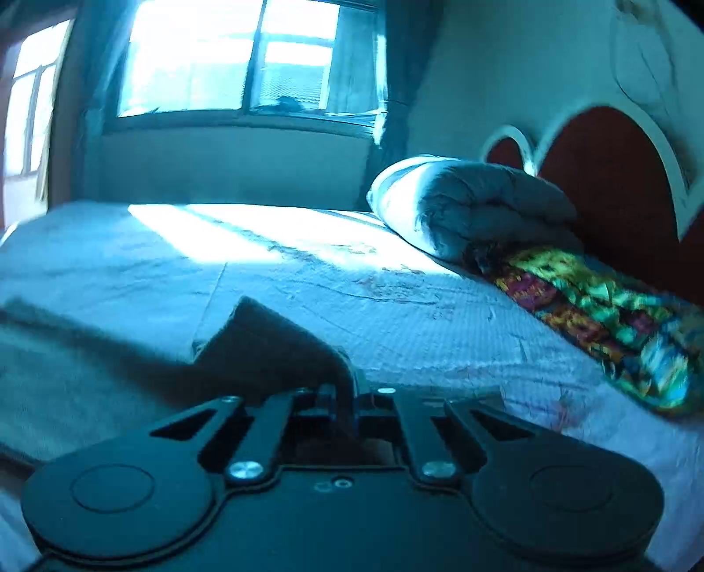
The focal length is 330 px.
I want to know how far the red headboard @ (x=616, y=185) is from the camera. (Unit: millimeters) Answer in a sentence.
Its depth is about 688 mm.
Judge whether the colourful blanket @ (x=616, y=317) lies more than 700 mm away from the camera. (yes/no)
No
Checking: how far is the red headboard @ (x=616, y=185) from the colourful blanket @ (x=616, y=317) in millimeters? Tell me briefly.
607 mm
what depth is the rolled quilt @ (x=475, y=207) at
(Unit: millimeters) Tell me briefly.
Roughly 739 mm.
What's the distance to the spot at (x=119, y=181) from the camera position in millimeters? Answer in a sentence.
Its depth is about 1397 mm.
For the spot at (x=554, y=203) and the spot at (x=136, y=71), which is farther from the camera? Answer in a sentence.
The spot at (x=136, y=71) is further.
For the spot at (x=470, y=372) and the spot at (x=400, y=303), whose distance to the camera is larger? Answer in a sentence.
The more distant is the spot at (x=400, y=303).
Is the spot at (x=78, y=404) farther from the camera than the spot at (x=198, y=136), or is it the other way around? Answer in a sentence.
I think the spot at (x=198, y=136).
